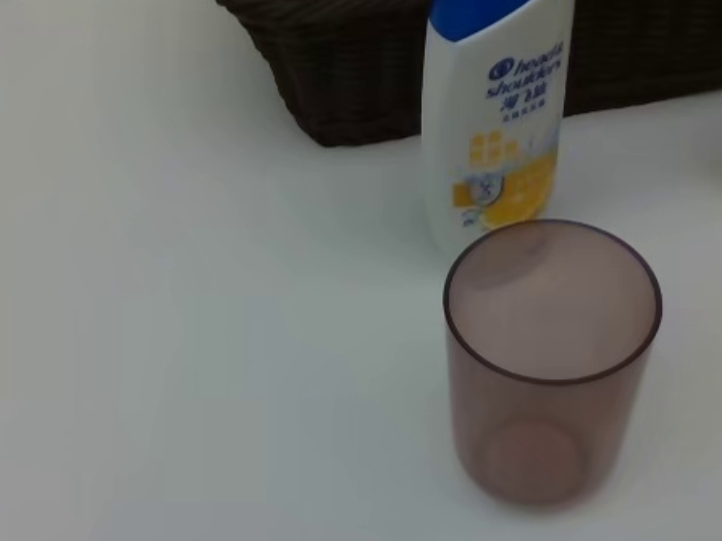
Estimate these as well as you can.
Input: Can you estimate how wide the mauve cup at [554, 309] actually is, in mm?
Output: 66
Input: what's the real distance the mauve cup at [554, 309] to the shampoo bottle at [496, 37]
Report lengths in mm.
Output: 98
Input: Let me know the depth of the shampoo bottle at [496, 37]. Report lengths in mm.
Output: 343
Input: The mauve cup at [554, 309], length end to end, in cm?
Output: 10.8
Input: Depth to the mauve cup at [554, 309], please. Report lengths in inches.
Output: 14.2
